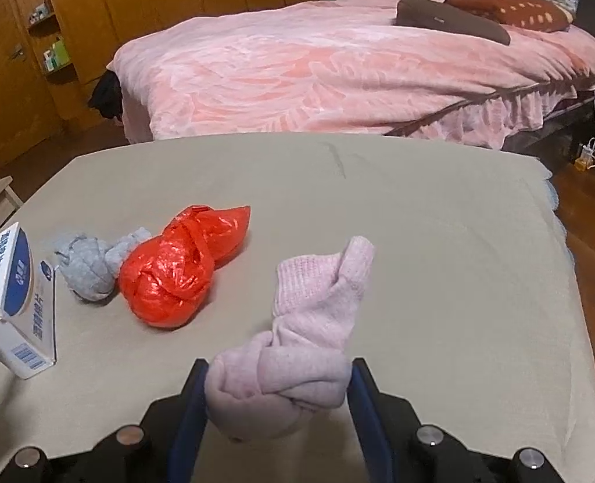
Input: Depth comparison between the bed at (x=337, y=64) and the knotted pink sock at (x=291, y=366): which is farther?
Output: I'd go with the bed.
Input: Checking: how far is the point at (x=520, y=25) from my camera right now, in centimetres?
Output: 97.1 cm.
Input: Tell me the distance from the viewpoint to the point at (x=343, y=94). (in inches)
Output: Roughly 21.5 in.
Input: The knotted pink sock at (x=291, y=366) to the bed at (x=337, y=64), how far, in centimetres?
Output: Looks like 57.9 cm.
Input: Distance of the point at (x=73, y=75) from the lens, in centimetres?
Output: Looks like 231.4 cm.
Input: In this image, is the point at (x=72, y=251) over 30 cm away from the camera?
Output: no
